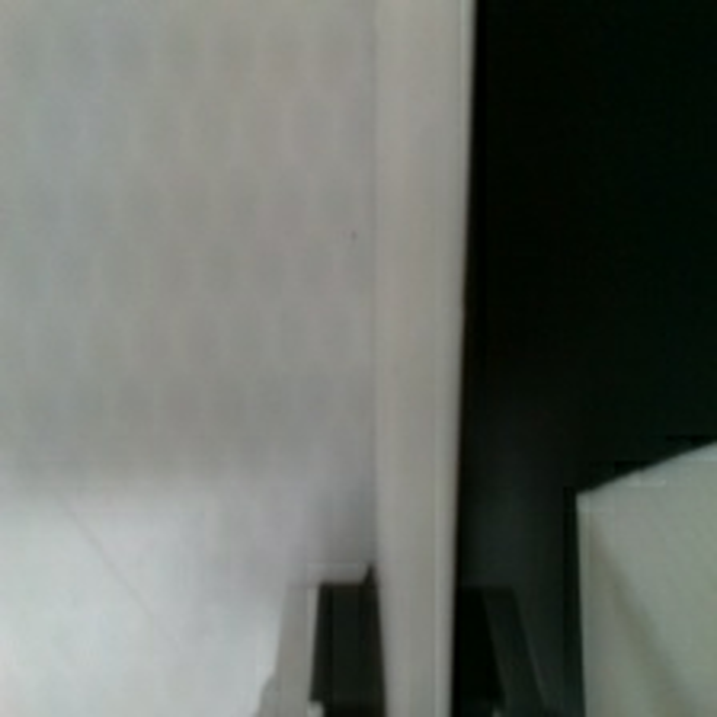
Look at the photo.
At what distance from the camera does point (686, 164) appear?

9.5 centimeters.

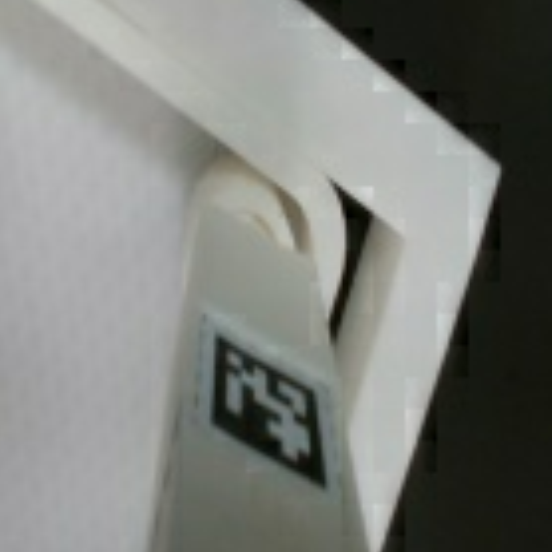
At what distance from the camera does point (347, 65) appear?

16.8 centimeters.

